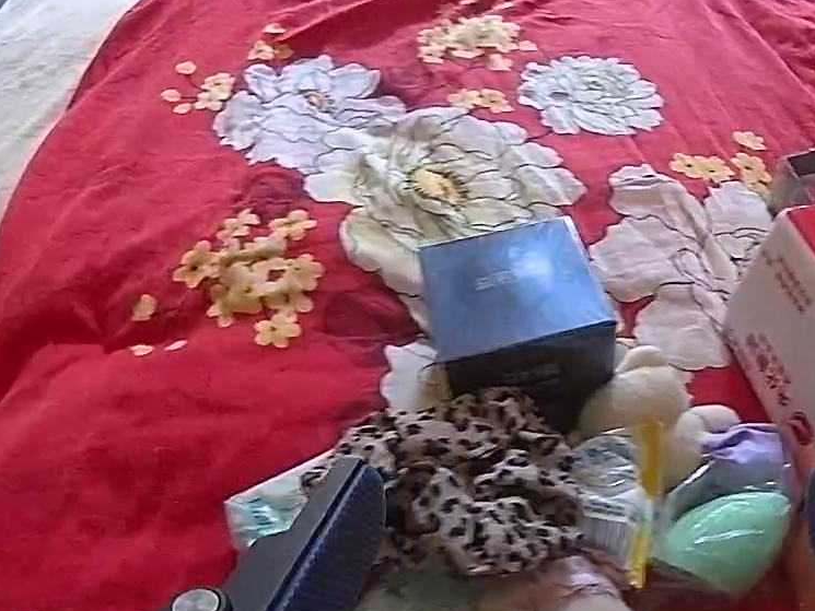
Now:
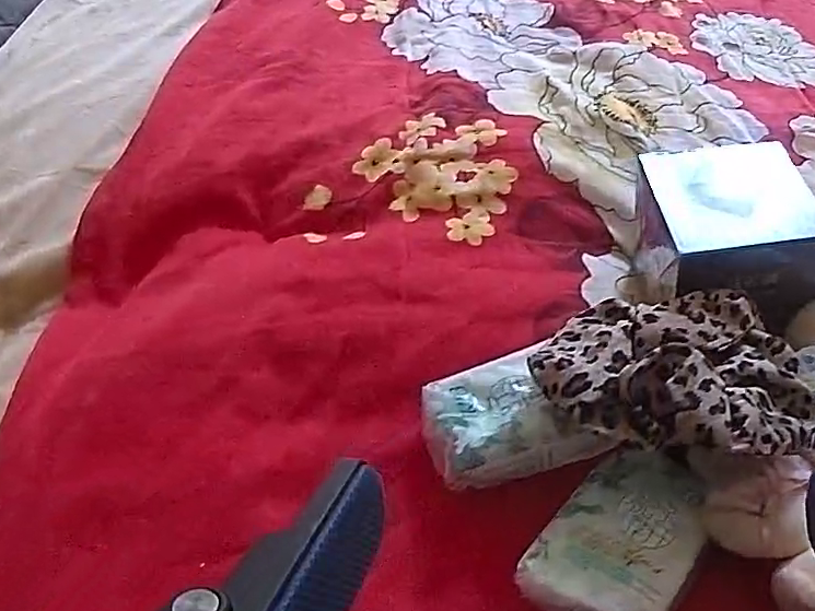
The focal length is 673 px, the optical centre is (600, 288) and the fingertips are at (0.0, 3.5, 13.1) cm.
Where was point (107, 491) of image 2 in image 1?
out of view
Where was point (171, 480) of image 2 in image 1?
[32, 592]
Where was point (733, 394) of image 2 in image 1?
[480, 510]
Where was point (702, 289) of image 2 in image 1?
[473, 390]
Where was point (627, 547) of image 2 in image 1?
out of view
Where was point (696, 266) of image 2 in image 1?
[460, 370]
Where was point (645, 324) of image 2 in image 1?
[407, 436]
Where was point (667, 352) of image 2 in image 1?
[415, 471]
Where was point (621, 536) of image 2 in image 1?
out of view
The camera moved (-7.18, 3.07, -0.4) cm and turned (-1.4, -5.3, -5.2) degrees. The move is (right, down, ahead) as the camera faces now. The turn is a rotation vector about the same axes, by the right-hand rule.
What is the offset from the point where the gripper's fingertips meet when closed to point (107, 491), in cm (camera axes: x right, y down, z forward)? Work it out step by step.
Match in image 1: out of view, so can't triangulate
Depth by eye ≈ 21.4 cm
Right of the camera ≈ -20.4 cm
Down from the camera ≈ 8.4 cm
From the fingertips = (right, down, depth) − fingertips = (-20.4, 8.4, 21.4) − (0.0, 3.5, 13.1) = (-20.4, 4.9, 8.3) cm
Between the fingers? no
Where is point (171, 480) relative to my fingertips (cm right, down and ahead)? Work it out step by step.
Match in image 1: (32, 592)
Lens distortion: too large to triangulate
Depth by eye ≈ 22.7 cm
Right of the camera ≈ -17.6 cm
Down from the camera ≈ 7.9 cm
From the fingertips = (right, down, depth) − fingertips = (-17.6, 7.9, 22.7) − (0.0, 3.5, 13.1) = (-17.6, 4.4, 9.6) cm
Between the fingers? no
